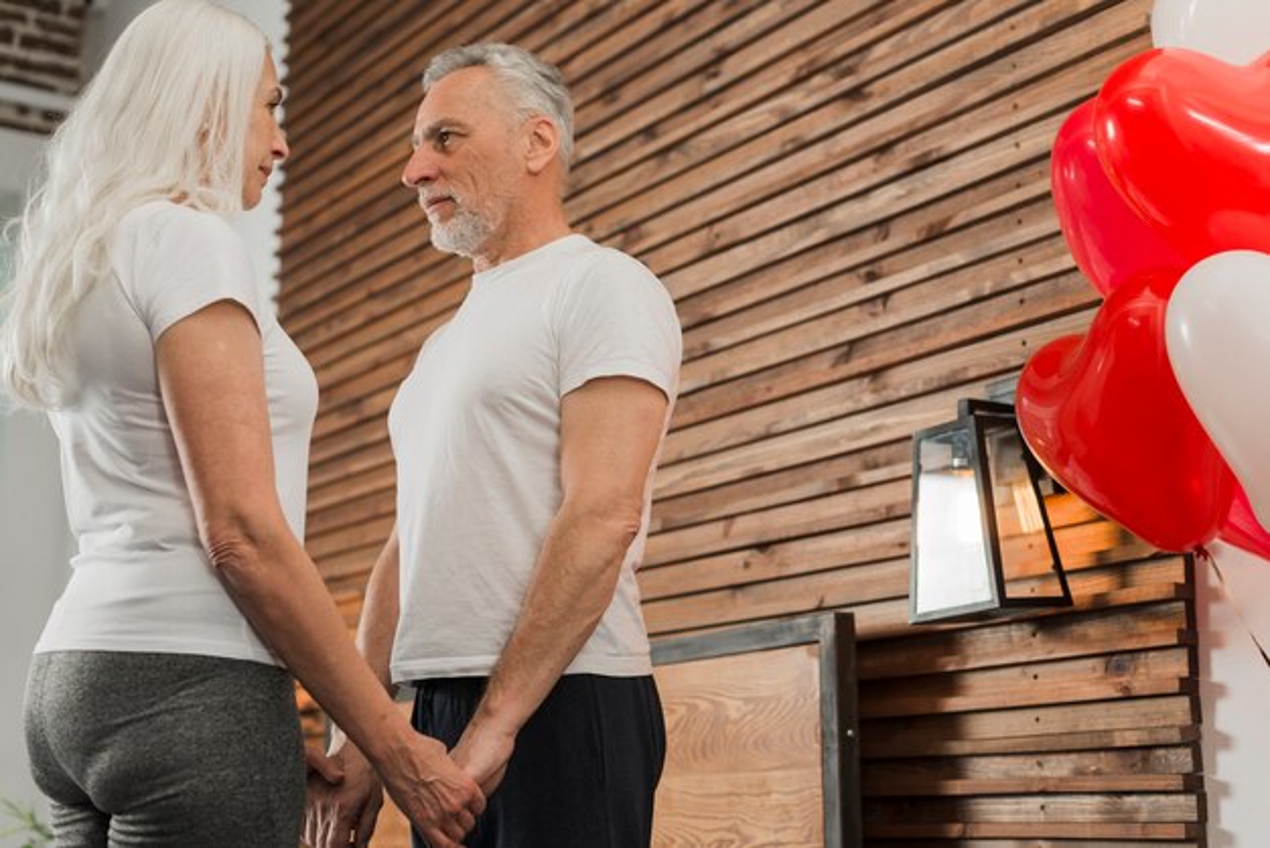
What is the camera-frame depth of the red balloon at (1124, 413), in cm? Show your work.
Edge pixels: (1115, 290), (1197, 551)
Actual size across the view ~ 33.6 cm
Size in the image = sqrt((1197 - 1115)**2 + (551 - 290)**2) = 274 px
Focal length ~ 1700 px
Distance from the camera = focal length * actual size / size in the image = 1700 * 33.6 / 274 = 208.5 cm
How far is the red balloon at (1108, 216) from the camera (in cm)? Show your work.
Edge pixels: (1084, 102), (1179, 270)
Actual size across the view ~ 24.5 cm
Size in the image = sqrt((1179 - 1084)**2 + (270 - 102)**2) = 193 px
Distance from the camera = focal length * actual size / size in the image = 1700 * 24.5 / 193 = 215.8 cm
